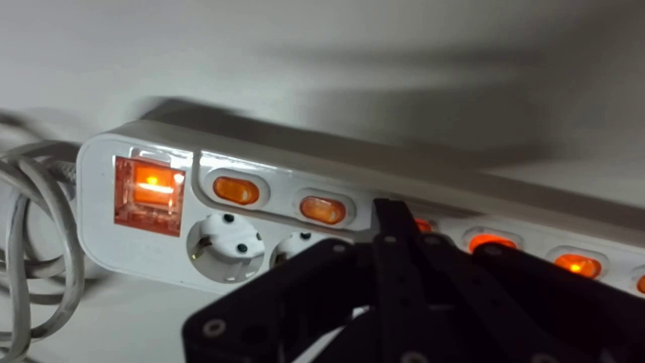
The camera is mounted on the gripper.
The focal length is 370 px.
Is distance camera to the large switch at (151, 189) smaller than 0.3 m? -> yes
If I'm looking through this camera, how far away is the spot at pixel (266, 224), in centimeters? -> Looks like 18.8 cm.
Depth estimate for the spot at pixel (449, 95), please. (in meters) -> 0.198 m, roughly.
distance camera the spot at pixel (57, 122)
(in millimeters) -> About 214 mm from the camera.
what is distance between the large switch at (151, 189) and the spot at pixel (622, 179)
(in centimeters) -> Around 25.6 cm, point to point.
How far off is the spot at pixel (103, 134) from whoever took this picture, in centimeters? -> About 18.0 cm.
